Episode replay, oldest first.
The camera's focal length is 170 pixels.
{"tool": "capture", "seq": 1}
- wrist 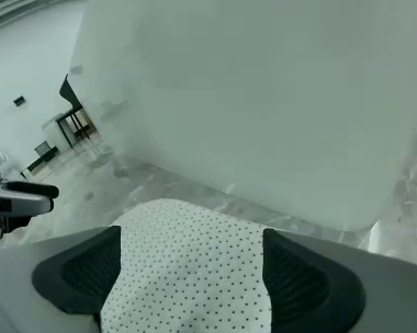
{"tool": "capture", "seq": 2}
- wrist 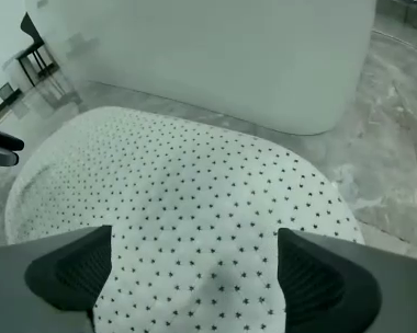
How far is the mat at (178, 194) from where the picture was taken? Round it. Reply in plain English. The mat at (178, 194) sits about 0.19 meters away.
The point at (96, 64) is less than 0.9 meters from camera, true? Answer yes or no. Yes
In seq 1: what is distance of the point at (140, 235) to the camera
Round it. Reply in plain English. Close to 0.39 meters.
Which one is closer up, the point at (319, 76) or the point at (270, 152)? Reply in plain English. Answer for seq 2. That would be the point at (319, 76).
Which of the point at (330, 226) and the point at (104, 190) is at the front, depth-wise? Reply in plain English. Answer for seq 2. Looks like the point at (330, 226).
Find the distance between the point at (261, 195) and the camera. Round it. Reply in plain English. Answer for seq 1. I'd estimate 0.34 meters.
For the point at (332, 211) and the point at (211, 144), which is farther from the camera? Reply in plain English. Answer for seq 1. The point at (211, 144), I'd say.
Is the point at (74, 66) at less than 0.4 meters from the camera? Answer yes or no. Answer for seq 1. No
